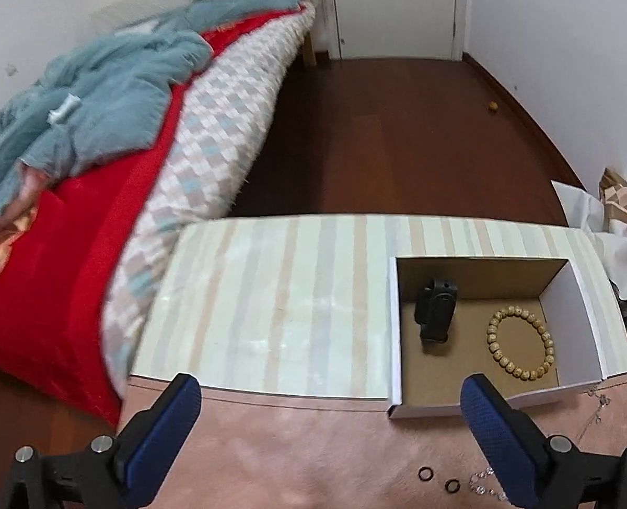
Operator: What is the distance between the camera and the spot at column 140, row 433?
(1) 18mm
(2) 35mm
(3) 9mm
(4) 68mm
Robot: (4)
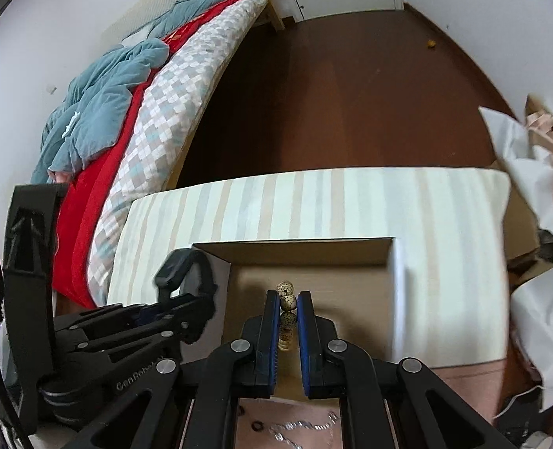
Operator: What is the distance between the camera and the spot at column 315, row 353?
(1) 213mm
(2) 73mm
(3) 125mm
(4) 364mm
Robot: (2)
